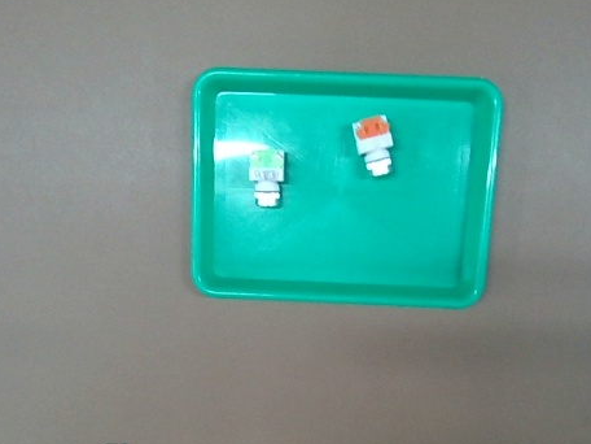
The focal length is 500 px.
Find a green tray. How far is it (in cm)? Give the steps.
Position in the image: (401, 238)
Endpoints: (194, 182), (493, 194)
Size in pixels = sqrt((493 - 194)**2 + (194 - 182)**2) = 299 px
True size ~ 33.5 cm
Distance = focal length * true size / size in pixels = 500 * 33.5 / 299 = 56.0 cm
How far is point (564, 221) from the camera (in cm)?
58.6
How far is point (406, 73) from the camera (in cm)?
55.9
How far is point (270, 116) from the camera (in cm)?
56.9
